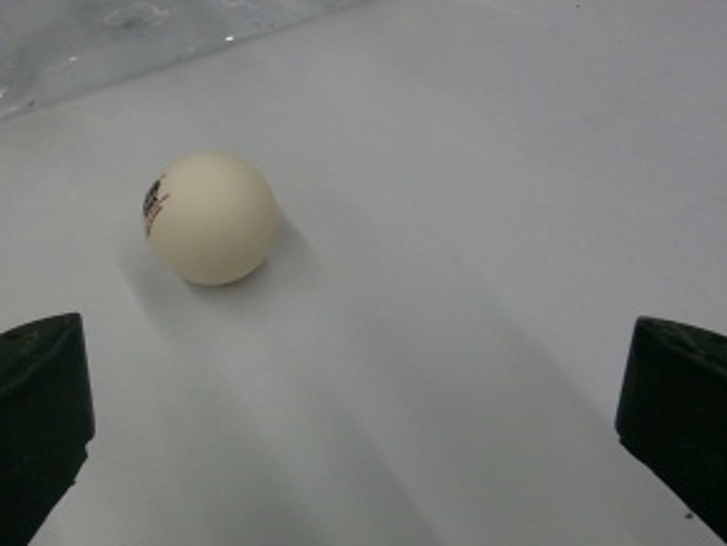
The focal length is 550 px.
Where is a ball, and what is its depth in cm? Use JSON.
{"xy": [209, 219], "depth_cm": 14.8}
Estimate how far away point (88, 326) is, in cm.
16.6
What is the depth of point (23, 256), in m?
0.180
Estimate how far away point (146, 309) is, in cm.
17.0
